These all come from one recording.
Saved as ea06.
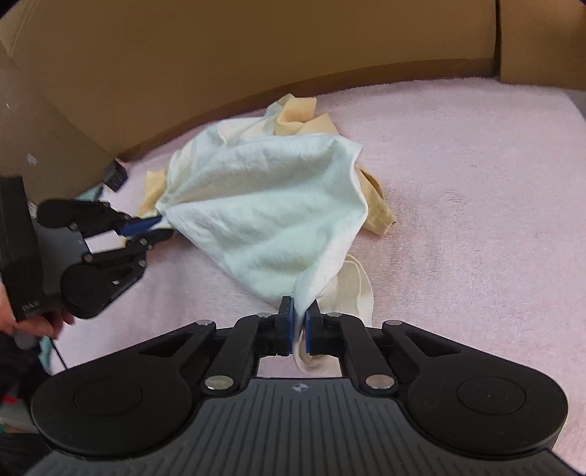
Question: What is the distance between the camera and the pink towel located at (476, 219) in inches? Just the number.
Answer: 6.6

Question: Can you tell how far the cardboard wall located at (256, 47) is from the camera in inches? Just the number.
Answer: 10.1

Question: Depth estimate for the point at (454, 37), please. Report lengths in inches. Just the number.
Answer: 7.6

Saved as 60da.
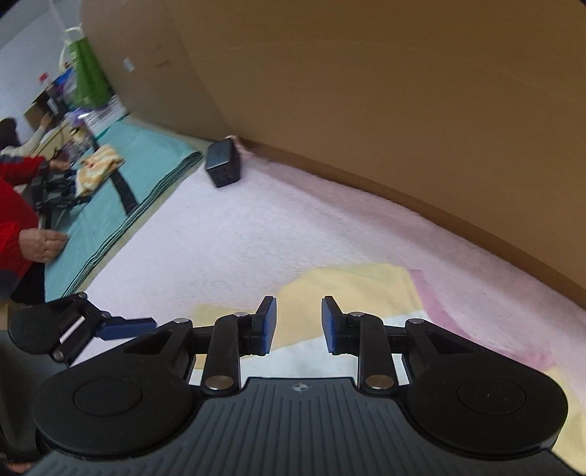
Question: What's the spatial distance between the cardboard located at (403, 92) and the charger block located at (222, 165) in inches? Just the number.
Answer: 10.1

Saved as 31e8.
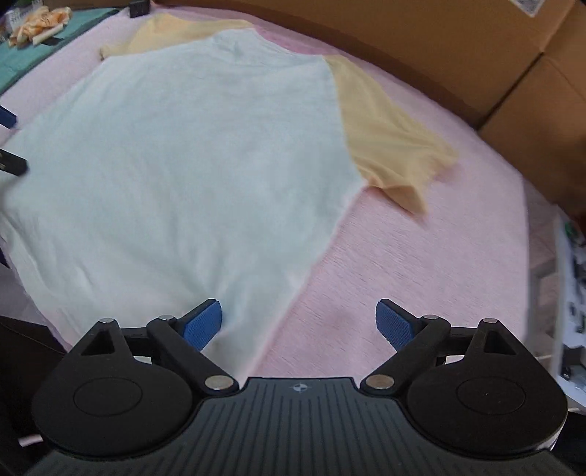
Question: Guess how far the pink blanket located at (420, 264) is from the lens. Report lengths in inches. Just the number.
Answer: 7.8

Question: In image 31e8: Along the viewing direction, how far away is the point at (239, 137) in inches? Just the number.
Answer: 8.3

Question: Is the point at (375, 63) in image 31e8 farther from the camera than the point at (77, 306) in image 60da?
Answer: Yep

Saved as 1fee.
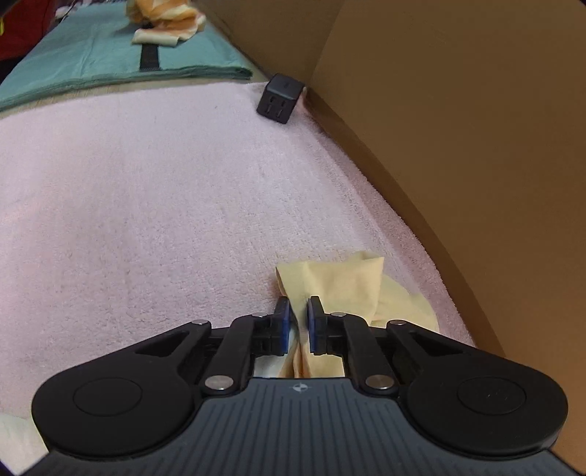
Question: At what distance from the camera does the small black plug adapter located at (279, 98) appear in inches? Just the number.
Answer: 10.9

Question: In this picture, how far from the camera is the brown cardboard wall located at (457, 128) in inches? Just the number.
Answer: 7.2

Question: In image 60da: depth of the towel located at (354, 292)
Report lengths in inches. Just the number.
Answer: 9.2

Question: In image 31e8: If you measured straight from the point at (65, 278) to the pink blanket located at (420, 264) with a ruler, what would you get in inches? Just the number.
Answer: 10.2

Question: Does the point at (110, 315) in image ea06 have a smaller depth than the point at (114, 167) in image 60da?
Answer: Yep

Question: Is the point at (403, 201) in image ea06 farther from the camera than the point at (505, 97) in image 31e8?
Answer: Nope

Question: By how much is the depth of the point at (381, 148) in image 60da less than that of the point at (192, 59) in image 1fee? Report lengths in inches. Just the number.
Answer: 5.3

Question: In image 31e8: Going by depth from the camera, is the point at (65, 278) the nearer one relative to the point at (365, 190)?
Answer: Yep

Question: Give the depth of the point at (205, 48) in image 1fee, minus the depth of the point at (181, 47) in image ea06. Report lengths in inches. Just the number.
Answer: 5.5

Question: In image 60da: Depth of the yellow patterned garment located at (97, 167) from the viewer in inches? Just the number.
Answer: 22.0

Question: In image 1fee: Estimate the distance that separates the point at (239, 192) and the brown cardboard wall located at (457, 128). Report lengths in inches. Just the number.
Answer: 7.4

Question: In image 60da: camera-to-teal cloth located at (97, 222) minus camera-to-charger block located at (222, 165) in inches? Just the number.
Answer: 3.6

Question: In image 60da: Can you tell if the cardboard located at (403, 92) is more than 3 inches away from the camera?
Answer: Yep

